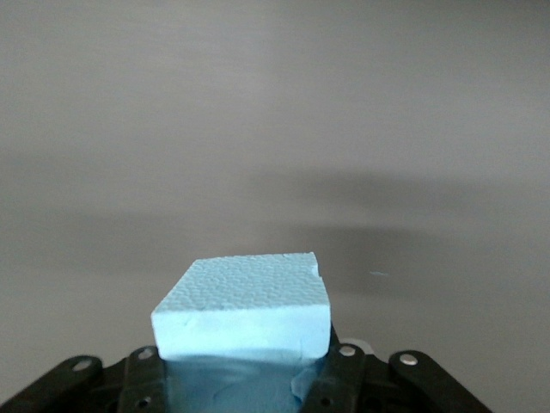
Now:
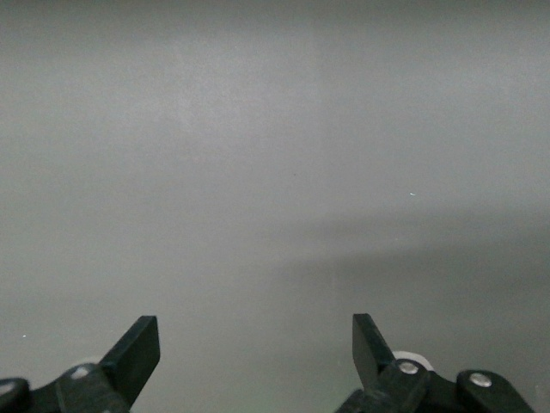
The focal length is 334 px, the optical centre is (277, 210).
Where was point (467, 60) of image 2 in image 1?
[503, 83]
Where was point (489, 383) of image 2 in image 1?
on the gripper
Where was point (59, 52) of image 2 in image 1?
out of view
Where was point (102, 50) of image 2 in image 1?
out of view
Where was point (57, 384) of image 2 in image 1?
on the gripper
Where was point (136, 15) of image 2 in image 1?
out of view
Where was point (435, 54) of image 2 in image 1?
[454, 62]
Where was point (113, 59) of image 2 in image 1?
out of view
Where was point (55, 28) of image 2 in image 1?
out of view
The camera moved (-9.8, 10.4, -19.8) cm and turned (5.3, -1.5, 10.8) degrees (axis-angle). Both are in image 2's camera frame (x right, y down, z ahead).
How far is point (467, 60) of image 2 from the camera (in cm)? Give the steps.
Same point in image 1: (503, 83)
Lens distortion: small
Without the rotation = (503, 83) rotated by (-5.3, 1.5, -10.8) degrees = (483, 76)
Shift in x = 483 - 467 = 16 px
Pixels from centre = 483 - 277 = 206 px
Depth = (focal length * move right - pixels from centre * move ahead) / shift = (334 * (-9.8) - 206 * (-19.8)) / 16 = (-3273.2 - (-4078.8)) / 16 = 805.6 / 16 = 50.4 cm
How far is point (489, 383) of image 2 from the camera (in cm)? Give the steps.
Same point in image 1: it moves with the camera, so can't triangulate
Estimated depth: about 9.4 cm
